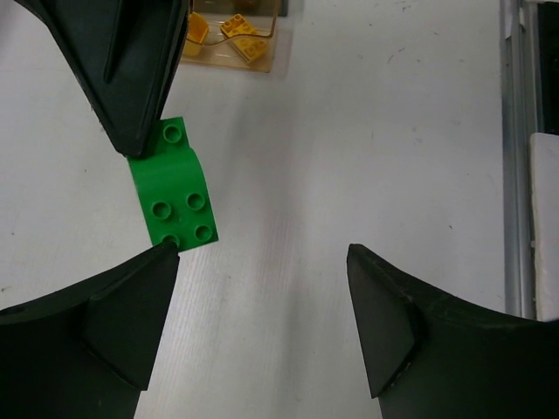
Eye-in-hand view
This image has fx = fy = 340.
Prompt: How do the white table @ 367,140 and the green lego @ 179,196 compare, which is closer to the camera?
Response: The green lego

Prompt: How far away from the viewer does the point at 233,221 sit? A rough figure will do. Say it as you would aloud.
Response: Thirty-eight centimetres

Prompt: How far off is the point at 451,127 from whoever took this picture? A rough figure will do. Say it as you would aloud.
Response: Forty-two centimetres

Prompt: how far away is the point at 336,348 from the camera in this shot
A rough figure will do. Say it as you would aloud.
Response: Thirty-five centimetres

Prompt: Depth-wise, the point at 249,109 or the point at 153,374: which comes first?
Response: The point at 153,374

